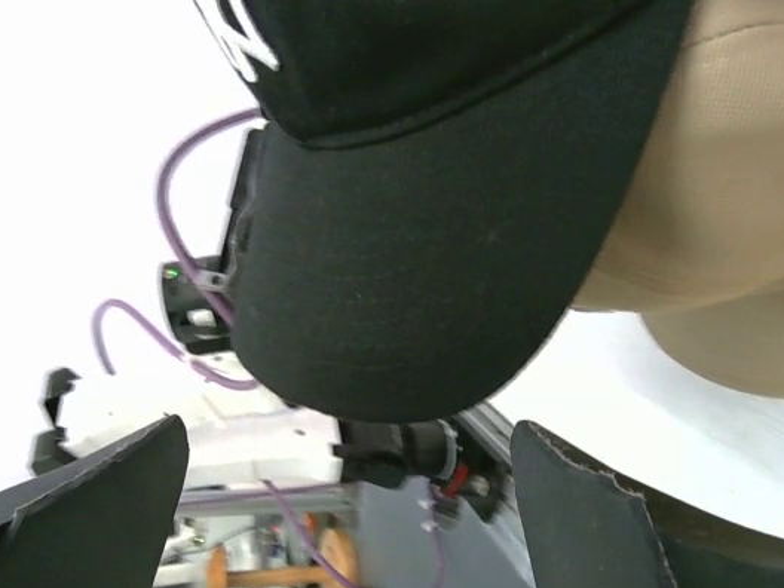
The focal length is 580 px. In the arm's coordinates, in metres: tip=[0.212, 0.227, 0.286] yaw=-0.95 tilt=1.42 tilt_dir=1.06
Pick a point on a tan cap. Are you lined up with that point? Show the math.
Tan cap: at (726, 248)
Going straight down, the gripper lands: right of the image
Error right in the image ≈ 0.039 m, after correcting for the viewing angle (in raw pixels, the point is left of the landing spot)
Error up in the image ≈ 0.050 m
Image right, in the arm's axes = (cos(yaw), sin(yaw)) = (cos(-0.95), sin(-0.95)) = (0.582, -0.813)
Image up, in the arm's axes = (-sin(yaw), cos(yaw)) = (0.813, 0.582)
Move = error right × image right + error up × image up = 0.039 × (0.582, -0.813) + 0.050 × (0.813, 0.582) = (0.063, -0.003) m
Goal = tip + move = (0.212, 0.227) + (0.063, -0.003) = (0.275, 0.224) m
Length of the move = √(0.063² + (-0.003)²) = 0.063 m
Lined up (within 0.02 m)? 0.063 ≥ 0.02, so no
